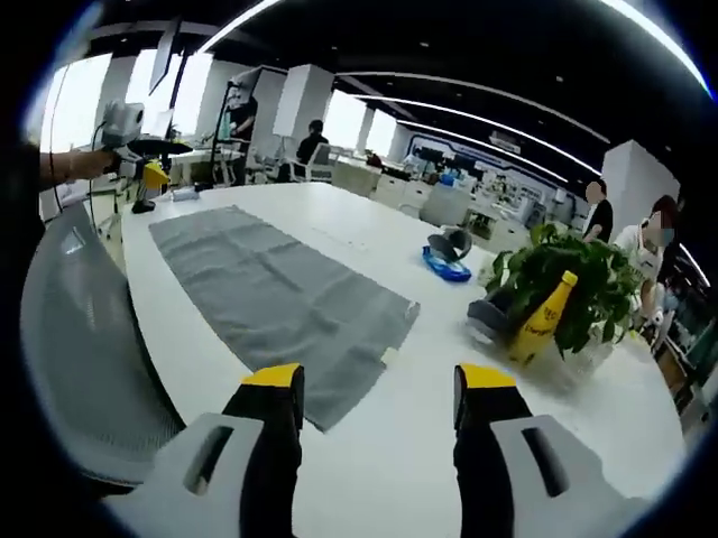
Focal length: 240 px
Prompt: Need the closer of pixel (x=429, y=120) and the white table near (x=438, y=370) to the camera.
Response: white table near (x=438, y=370)

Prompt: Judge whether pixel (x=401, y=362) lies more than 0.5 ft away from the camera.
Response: yep

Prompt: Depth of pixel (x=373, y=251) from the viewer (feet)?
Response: 2.3

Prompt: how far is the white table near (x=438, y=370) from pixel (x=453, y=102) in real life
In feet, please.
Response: 17.8

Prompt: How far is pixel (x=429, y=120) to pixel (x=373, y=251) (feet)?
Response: 20.5

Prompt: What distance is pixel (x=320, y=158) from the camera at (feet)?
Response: 9.2

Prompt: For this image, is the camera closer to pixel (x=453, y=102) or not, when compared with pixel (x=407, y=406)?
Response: nope

